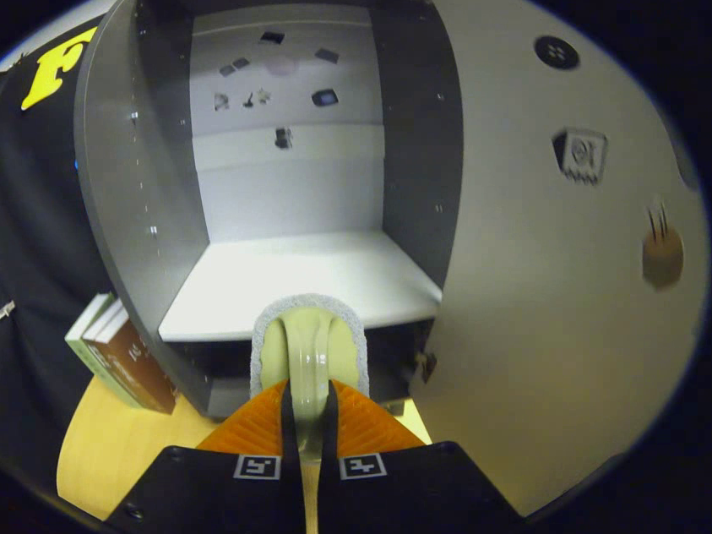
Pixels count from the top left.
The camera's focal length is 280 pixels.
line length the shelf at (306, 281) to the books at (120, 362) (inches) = 12.8
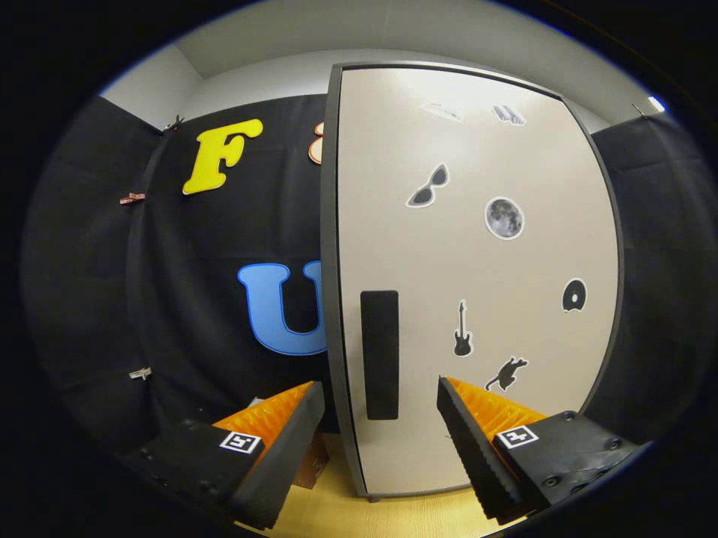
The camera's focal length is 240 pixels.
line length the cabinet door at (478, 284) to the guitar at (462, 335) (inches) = 2.3
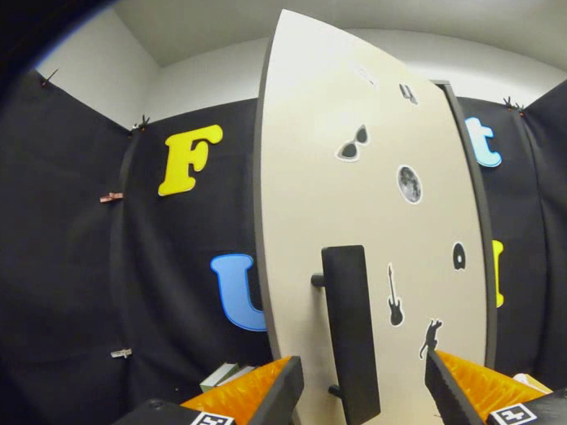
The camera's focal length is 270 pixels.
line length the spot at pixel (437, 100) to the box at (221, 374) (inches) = 32.1
